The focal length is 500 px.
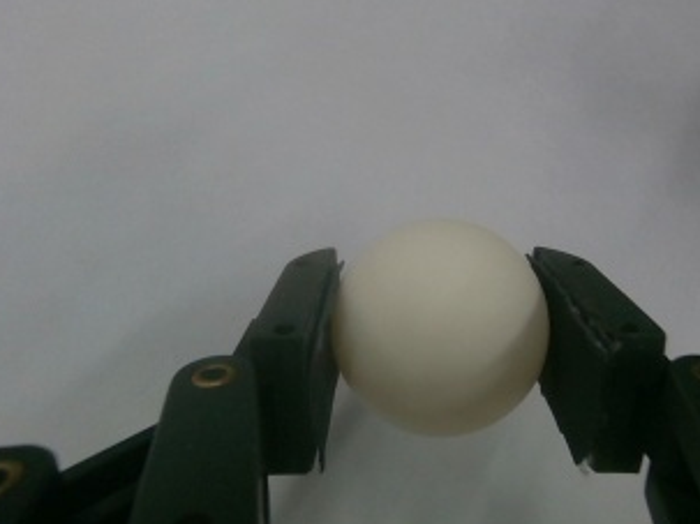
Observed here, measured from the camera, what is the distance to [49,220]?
5.85 inches

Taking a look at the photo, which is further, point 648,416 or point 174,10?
point 174,10

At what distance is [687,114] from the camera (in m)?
0.223

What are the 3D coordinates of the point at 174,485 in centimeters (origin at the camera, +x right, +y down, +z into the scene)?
(-1.8, 2.3, 5.2)

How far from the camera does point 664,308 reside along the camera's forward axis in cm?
16.6

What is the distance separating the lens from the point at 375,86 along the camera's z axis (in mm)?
198

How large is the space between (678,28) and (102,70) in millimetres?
283

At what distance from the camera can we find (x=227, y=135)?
17.4cm

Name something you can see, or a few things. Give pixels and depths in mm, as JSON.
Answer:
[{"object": "ball", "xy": [440, 326], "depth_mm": 68}]

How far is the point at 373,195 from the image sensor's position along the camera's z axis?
6.73 inches

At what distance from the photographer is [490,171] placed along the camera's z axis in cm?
18.5

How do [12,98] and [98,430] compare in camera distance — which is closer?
[98,430]

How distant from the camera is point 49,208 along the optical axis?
150 mm

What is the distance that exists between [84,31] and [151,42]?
0.023m

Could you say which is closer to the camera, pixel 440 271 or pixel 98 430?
pixel 440 271

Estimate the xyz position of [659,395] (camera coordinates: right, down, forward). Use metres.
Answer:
(0.039, 0.017, 0.060)

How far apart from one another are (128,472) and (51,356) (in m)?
0.079
